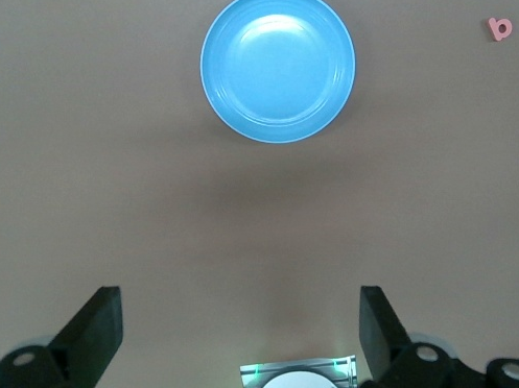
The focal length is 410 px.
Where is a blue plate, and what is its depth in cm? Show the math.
Pixel: (277, 51)
Opposite edges: (201, 65), (354, 65)
Apparent size = 354 − 201 = 153 px
Actual size ≈ 19.7 cm
Depth = focal length × actual size / apparent size = 410 × 19.7 / 153 = 52.8 cm
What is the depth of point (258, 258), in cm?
61.6
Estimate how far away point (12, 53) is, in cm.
53.0
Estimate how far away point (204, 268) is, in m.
0.62
